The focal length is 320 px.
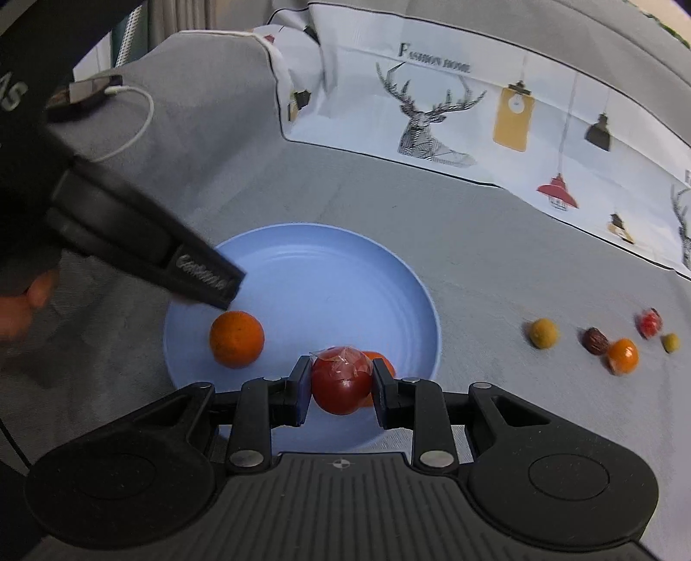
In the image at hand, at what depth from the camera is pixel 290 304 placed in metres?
0.25

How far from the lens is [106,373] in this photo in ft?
0.65

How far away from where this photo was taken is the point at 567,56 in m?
0.34

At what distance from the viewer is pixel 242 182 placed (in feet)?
1.22

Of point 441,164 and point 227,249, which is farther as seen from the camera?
point 441,164

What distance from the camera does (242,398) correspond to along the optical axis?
0.08 meters

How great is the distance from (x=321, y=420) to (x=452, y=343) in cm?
12.2

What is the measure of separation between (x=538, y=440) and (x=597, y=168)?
59.4 centimetres

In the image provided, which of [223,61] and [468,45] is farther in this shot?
[468,45]

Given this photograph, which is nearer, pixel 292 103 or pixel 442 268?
pixel 442 268

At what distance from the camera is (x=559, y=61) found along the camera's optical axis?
354mm

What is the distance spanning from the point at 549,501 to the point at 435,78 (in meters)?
0.59

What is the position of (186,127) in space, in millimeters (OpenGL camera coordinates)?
(-158, 164, -268)

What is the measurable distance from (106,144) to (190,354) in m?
0.19

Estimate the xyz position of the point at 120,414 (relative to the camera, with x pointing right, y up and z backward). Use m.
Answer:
(-0.162, -0.091, -0.181)

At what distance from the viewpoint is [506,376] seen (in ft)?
0.76

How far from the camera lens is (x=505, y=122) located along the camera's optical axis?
443 mm

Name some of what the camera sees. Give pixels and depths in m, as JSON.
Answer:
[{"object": "orange", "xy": [236, 339], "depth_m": 0.201}, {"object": "wrapped red fruit", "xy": [341, 380], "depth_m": 0.120}]
